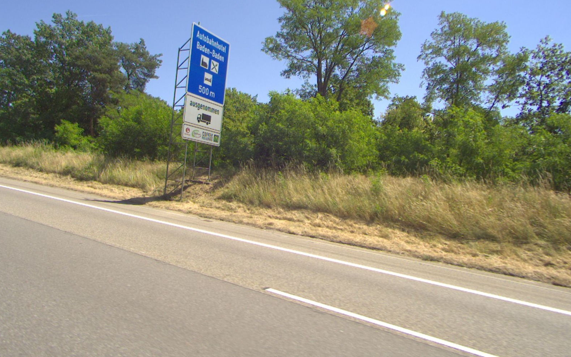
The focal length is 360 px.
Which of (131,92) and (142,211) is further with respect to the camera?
(131,92)

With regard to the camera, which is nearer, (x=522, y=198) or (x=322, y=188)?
(x=522, y=198)

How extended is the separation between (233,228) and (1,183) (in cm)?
1776

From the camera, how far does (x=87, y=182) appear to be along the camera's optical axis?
2421 centimetres

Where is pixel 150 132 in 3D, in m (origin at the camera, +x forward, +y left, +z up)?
(25.74, 9.89, 3.20)

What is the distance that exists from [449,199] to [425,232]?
197cm

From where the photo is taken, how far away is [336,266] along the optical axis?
8.42 meters

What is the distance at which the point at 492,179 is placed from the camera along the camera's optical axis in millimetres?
15862

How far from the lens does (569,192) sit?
47.0 feet

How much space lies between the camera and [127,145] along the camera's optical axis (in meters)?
28.8

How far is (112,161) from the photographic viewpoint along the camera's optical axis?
26.3 metres

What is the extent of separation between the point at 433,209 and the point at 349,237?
350cm

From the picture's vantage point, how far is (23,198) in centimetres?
1438

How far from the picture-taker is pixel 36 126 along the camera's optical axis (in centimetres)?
4687

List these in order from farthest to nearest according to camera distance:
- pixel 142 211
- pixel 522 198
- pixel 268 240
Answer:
pixel 142 211
pixel 522 198
pixel 268 240

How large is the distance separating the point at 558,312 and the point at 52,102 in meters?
52.3

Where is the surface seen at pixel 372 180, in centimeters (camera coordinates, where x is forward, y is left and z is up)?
(1555, -374, -10)

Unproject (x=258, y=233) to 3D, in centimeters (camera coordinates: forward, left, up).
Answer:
(1311, 102, -196)

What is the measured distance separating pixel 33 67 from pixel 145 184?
3413 cm

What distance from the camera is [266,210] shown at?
54.5 ft

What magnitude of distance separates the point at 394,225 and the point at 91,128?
40441 mm

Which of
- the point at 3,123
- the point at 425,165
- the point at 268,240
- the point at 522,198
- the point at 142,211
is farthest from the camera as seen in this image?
the point at 3,123
